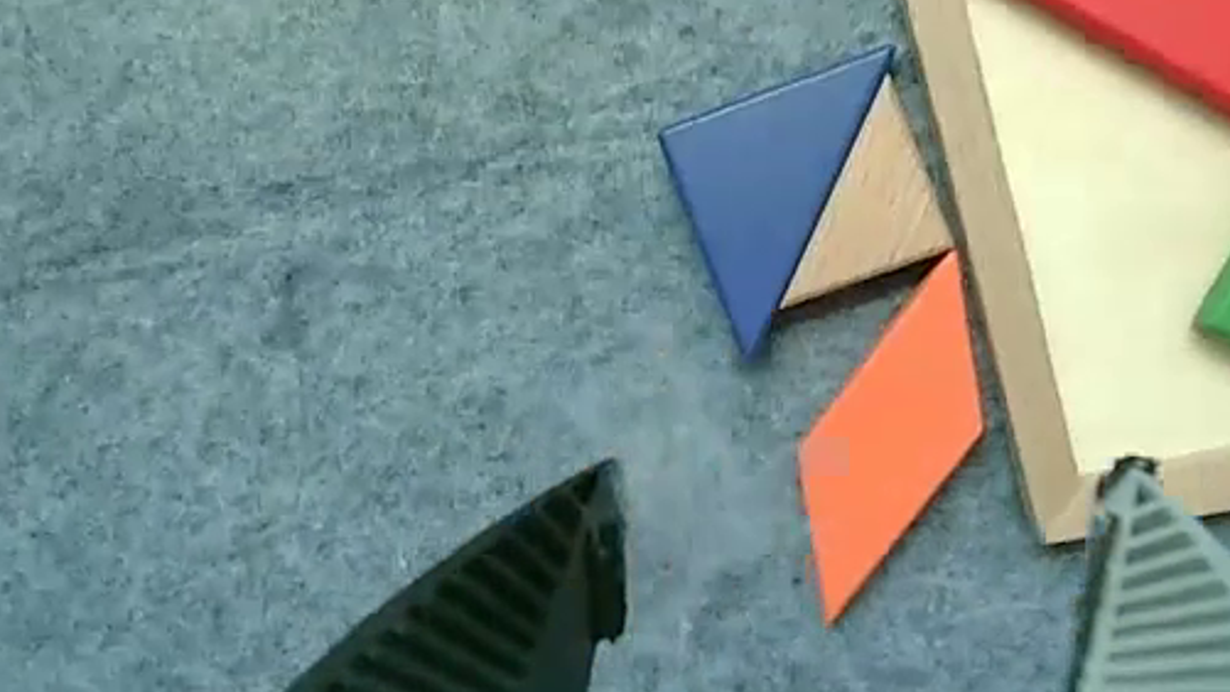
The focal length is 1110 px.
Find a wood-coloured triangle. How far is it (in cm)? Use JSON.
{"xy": [880, 222], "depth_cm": 20.4}
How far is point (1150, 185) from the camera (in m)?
0.204
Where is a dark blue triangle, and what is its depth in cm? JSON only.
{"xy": [754, 165], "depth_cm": 20.6}
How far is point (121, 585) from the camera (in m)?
0.237
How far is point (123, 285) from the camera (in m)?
0.232
